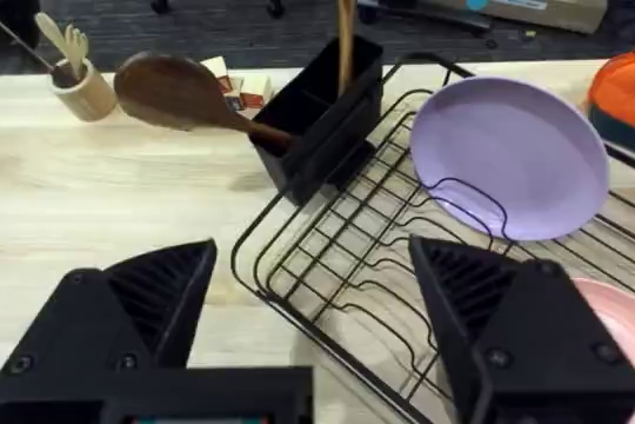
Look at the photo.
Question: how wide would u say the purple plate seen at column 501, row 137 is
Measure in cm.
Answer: 17.1 cm.

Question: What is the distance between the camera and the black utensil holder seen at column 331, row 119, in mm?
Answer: 400 mm.

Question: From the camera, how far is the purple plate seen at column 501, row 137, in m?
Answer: 0.398 m.

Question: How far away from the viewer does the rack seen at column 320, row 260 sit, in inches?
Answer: 18.3 in.

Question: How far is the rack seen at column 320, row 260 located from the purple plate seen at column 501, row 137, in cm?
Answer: 21.7 cm.

